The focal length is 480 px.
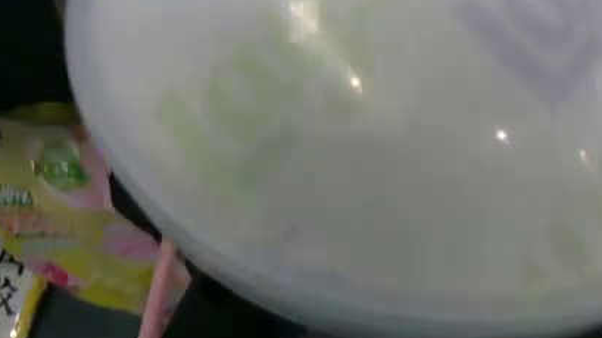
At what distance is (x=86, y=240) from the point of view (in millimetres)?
334

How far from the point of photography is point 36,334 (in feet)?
1.459

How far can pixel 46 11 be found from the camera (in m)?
0.444

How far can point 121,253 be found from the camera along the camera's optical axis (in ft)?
1.130

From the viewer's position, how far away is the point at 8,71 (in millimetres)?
519

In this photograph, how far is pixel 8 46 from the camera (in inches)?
19.17

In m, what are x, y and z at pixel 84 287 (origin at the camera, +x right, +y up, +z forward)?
(-0.176, -0.097, 0.401)

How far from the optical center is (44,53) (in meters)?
0.491

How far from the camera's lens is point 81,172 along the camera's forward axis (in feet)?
0.957

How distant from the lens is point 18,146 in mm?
309

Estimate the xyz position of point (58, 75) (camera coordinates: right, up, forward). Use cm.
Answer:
(-25.2, 9.7, 51.6)
